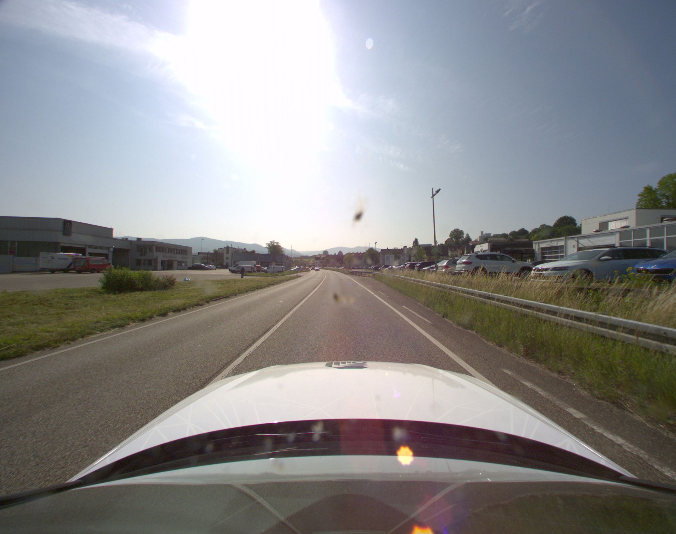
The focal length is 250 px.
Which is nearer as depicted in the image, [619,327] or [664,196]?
[619,327]

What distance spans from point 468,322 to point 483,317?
0.44 m

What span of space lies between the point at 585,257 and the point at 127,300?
18.1m

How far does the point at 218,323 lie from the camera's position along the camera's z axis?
7.26 metres

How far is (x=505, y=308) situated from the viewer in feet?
17.6

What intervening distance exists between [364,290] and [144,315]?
36.9ft

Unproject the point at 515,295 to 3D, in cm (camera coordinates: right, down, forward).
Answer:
(430, 74, 628)

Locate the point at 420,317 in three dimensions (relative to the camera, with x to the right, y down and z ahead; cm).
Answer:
(236, 155, 767)

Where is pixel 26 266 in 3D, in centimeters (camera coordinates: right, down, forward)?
(-4544, 17, 3637)

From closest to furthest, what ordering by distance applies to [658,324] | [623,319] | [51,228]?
[658,324], [623,319], [51,228]

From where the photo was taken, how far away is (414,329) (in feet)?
21.0

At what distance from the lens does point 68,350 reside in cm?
513

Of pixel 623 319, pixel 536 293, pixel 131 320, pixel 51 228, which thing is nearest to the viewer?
pixel 623 319

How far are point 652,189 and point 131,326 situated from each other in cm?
8746

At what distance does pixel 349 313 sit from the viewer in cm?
839

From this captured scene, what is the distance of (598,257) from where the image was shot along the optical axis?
896cm

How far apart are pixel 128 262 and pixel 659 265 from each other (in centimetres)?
7500

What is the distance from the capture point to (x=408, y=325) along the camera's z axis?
21.6 ft

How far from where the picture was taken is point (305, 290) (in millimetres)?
17512

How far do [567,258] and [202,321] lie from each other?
44.7ft

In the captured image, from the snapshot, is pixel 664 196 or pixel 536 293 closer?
pixel 536 293

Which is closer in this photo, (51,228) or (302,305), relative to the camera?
(302,305)

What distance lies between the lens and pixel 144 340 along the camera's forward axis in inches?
230
